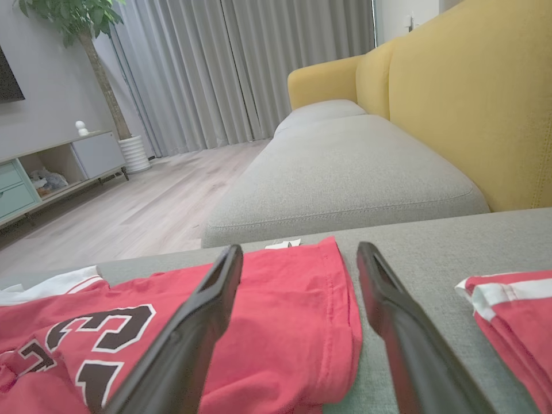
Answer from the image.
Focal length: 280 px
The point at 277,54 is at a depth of 331 cm.
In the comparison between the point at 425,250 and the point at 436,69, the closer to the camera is the point at 425,250.
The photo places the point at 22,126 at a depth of 237 cm.
